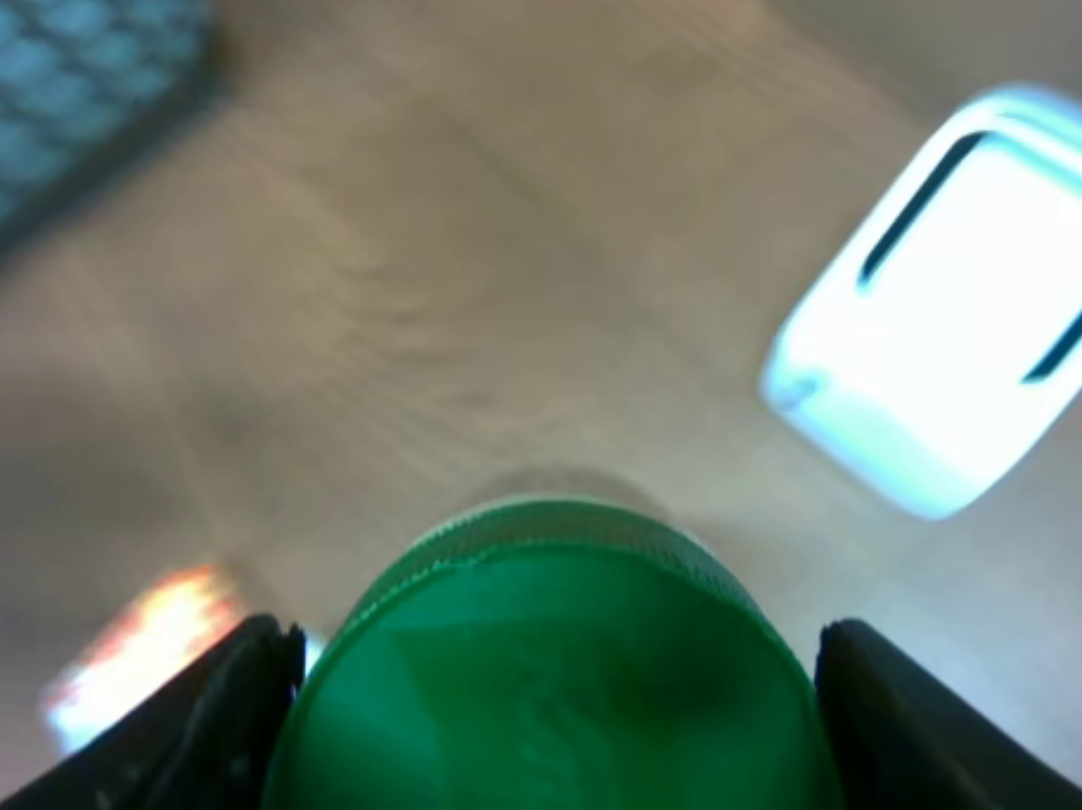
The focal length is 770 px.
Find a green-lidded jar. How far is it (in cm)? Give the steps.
Pixel: (557, 669)
Opposite edges: (323, 654), (791, 654)
Apparent size = 791 - 323 = 468 px
Actual size: about 4.8 cm
Depth = focal length * actual size / apparent size = 770 * 4.8 / 468 = 7.9 cm
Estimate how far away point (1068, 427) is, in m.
0.305
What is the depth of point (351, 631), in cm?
7.9
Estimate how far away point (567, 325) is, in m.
0.364
